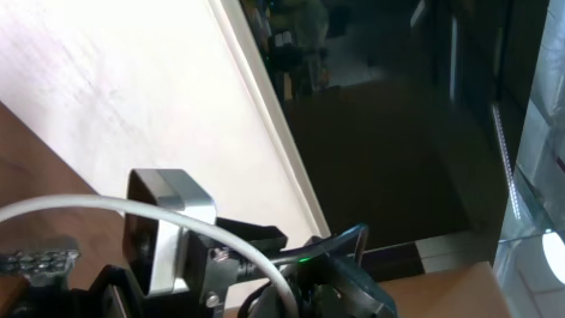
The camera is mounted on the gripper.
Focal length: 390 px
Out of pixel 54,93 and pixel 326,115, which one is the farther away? pixel 326,115
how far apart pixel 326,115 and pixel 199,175 ~26.5 centimeters
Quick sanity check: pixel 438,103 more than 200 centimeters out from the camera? no
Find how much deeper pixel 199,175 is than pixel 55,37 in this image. ~21.0 centimeters
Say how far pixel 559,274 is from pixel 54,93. ~211.4 centimeters
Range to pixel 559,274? ~175.6 centimeters
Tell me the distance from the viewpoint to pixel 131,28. ~51.9 centimeters
